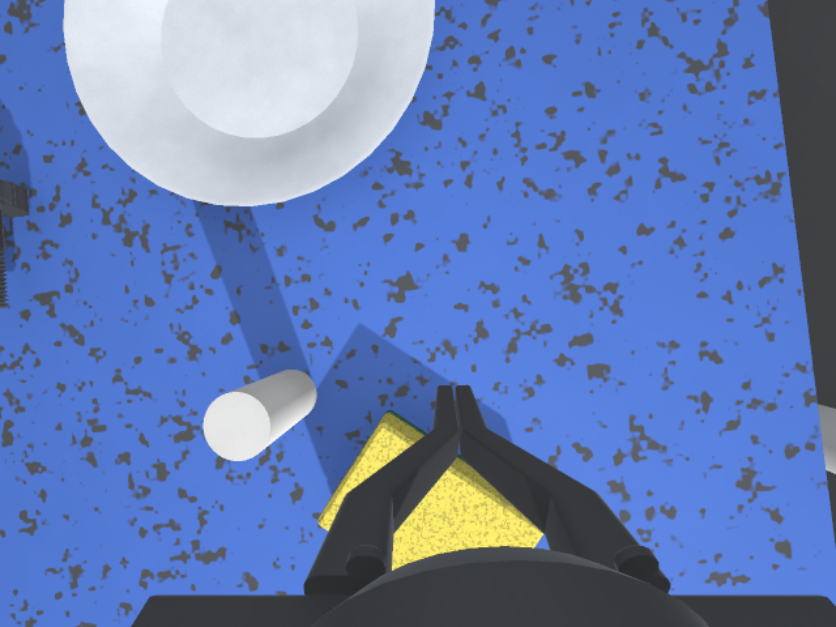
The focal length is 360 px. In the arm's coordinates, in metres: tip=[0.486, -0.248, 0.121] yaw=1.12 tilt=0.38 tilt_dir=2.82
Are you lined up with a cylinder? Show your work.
Cylinder: pixel (257, 414)
Spot straight below the gripper: (446, 354)
Error right in the picture ≈ -0.085 m
Error up in the picture ≈ -0.019 m
Picture right, in the arm's axes = (cos(yaw), sin(yaw)) = (cos(1.12), sin(1.12)) = (0.436, 0.900)
Picture up, in the arm's axes = (-sin(yaw), cos(yaw)) = (-0.900, 0.436)
Move = error right × picture right + error up × picture up = -0.085 × (0.436, 0.900) + (-0.019) × (-0.900, 0.436) = (-0.020, -0.085) m
Target = tip + move = (0.486, -0.248) + (-0.020, -0.085) = (0.466, -0.333) m
Distance to move = √((-0.020)² + (-0.085)²) = 0.087 m
Lined up (within 0.02 m)? 0.087 ≥ 0.02, so no
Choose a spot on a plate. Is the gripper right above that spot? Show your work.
Plate: pixel (246, 88)
Spot straight below the gripper: (446, 354)
Error right in the picture ≈ -0.120 m
Error up in the picture ≈ 0.164 m
Picture right, in the arm's axes = (cos(yaw), sin(yaw)) = (cos(1.12), sin(1.12)) = (0.436, 0.900)
Picture up, in the arm's axes = (-sin(yaw), cos(yaw)) = (-0.900, 0.436)
Move = error right × picture right + error up × picture up = -0.120 × (0.436, 0.900) + 0.164 × (-0.900, 0.436) = (-0.200, -0.036) m
Target = tip + move = (0.486, -0.248) + (-0.200, -0.036) = (0.286, -0.284) m
Distance to move = √((-0.200)² + (-0.036)²) = 0.203 m
Lined up (within 0.02 m)? 0.203 ≥ 0.02, so no
